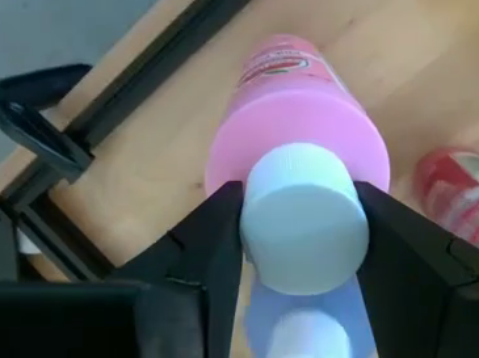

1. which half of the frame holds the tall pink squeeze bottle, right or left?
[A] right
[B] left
A
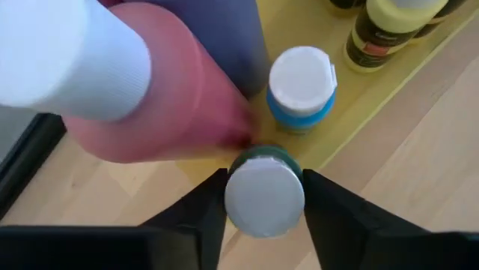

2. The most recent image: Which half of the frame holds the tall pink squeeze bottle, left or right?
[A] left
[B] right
A
